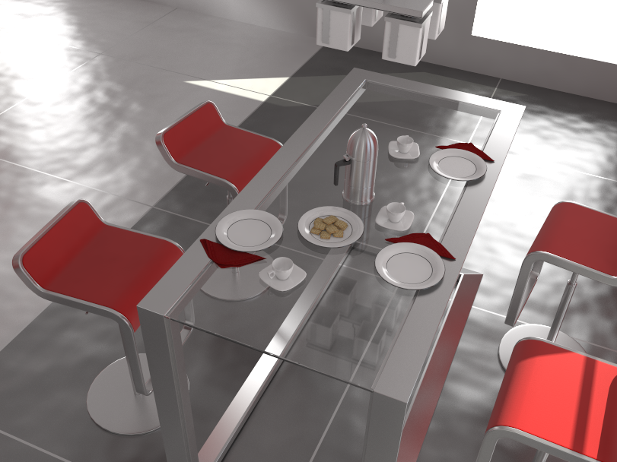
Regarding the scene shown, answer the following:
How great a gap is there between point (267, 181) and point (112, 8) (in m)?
4.48

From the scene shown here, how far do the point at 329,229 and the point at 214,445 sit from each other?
1078 mm

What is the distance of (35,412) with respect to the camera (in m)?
2.81

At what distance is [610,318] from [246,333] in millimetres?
2215

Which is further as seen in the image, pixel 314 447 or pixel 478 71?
pixel 478 71

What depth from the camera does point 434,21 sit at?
1956 mm

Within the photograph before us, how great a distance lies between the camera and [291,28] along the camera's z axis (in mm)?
5843

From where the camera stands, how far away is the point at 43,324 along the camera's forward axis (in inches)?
126

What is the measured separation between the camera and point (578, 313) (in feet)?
10.9

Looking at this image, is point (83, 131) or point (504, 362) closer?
point (504, 362)

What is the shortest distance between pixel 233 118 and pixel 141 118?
625 millimetres

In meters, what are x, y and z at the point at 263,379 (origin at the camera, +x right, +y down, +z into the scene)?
(-0.19, 0.64, 2.91)

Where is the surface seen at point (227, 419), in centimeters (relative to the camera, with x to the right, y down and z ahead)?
(-33, 77, 277)

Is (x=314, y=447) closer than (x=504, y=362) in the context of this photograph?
Yes

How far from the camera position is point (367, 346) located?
71.4 inches

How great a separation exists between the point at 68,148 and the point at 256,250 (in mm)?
2708

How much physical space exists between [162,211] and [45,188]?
740 millimetres

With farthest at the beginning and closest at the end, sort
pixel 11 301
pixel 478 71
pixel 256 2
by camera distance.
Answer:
pixel 256 2 → pixel 478 71 → pixel 11 301

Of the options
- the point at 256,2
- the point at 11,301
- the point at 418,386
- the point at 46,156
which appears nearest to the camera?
the point at 418,386

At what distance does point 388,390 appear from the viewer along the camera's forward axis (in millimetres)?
1703

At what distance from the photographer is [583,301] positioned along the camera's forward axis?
3.38 metres

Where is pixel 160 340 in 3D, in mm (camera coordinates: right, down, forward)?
(-426, 318, 1971)

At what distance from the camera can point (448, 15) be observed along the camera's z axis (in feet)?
17.0
